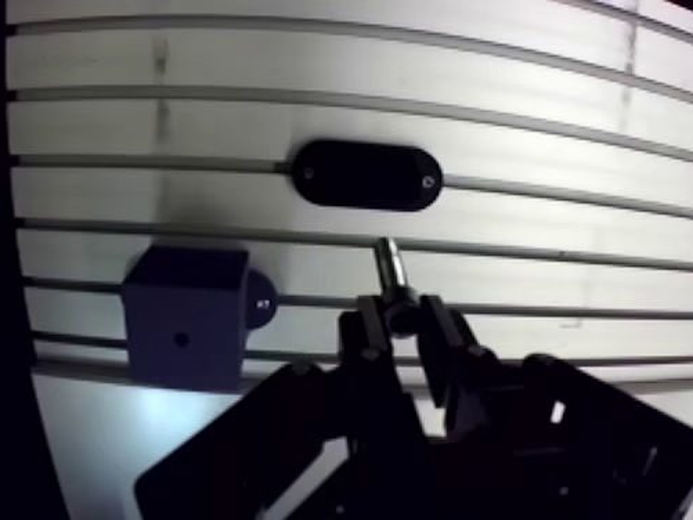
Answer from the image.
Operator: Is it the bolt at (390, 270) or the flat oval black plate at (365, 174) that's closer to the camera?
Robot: the bolt
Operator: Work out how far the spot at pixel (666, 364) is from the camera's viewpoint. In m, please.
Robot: Its depth is about 0.463 m.
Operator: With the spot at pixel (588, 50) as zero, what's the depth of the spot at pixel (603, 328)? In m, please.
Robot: by 0.088 m
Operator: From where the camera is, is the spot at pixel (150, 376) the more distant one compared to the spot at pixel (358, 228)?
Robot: No
